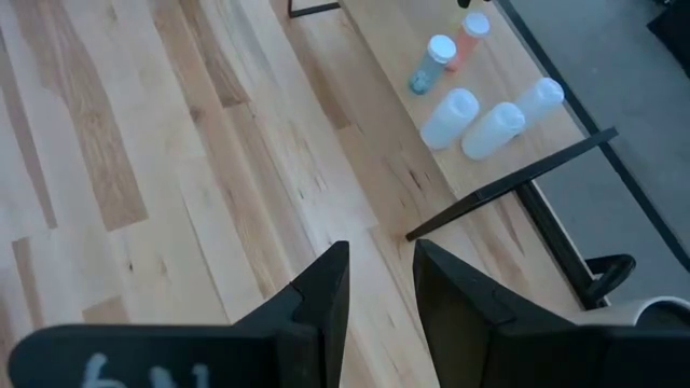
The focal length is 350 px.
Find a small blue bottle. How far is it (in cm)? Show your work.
Pixel: (439, 54)
Endpoints: (417, 94), (448, 37)
Size in the image = sqrt((448 - 417)^2 + (94 - 37)^2) = 65 px
Physical size: about 6.4 cm
Distance = focal length * physical size / size in the image = 350 * 6.4 / 65 = 34.5 cm
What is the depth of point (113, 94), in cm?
46.2
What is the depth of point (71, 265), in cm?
38.6
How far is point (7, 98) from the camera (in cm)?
43.2
